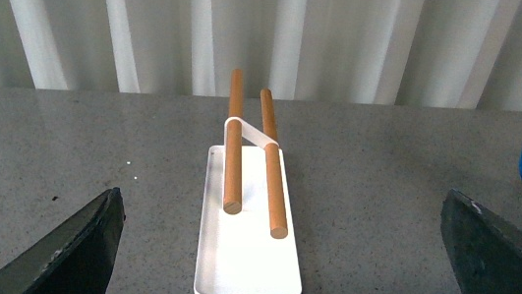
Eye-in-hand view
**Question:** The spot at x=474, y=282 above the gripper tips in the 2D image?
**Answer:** No.

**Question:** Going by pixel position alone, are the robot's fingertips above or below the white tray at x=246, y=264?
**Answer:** In the picture, the robot's fingertips are above the white tray at x=246, y=264.

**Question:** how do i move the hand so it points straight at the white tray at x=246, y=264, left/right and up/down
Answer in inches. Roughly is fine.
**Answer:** You'd go 0 inches to the left and 10 inches down.

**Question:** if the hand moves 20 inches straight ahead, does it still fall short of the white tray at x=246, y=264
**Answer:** no

